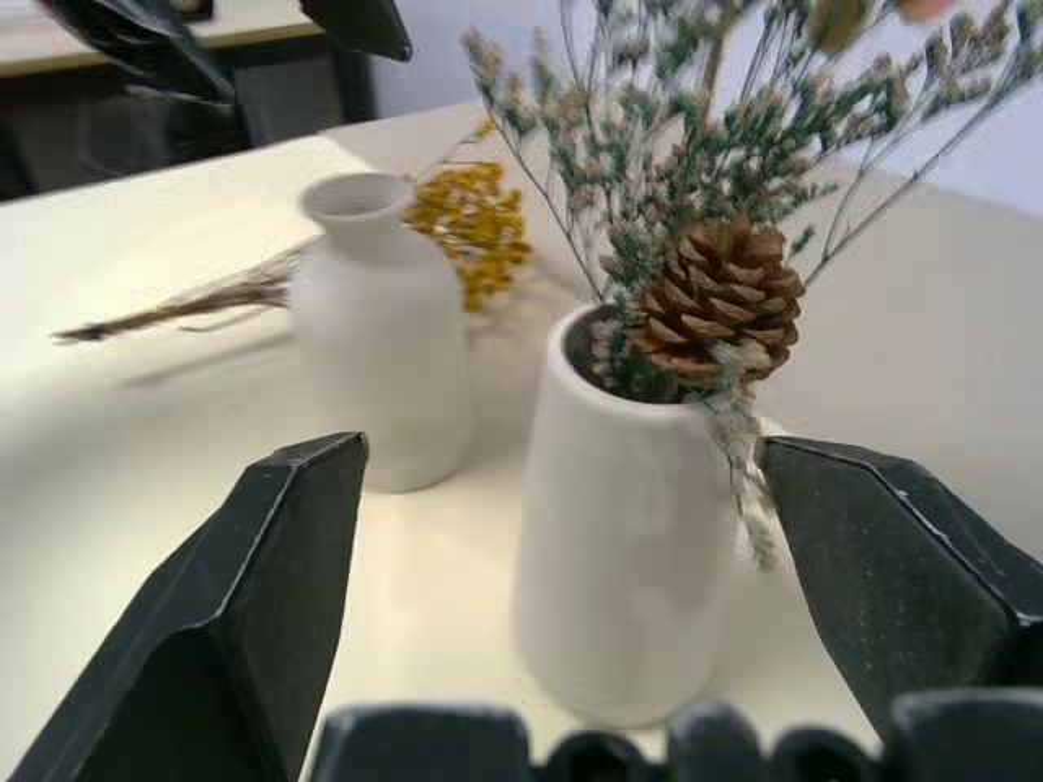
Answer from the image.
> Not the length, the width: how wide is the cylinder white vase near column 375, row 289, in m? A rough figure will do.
Approximately 0.07 meters.
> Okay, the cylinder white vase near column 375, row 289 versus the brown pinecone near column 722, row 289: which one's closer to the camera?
The brown pinecone, by the look of it.
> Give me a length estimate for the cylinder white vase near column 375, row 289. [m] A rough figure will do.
0.15 meters or so.
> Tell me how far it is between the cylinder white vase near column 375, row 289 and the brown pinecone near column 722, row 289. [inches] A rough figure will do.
Best guess: 6 inches.
